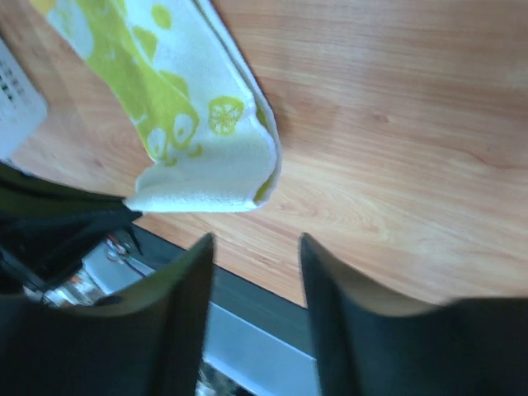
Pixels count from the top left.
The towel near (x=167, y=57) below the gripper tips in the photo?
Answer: no
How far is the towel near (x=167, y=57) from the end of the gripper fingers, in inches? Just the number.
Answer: 5.7
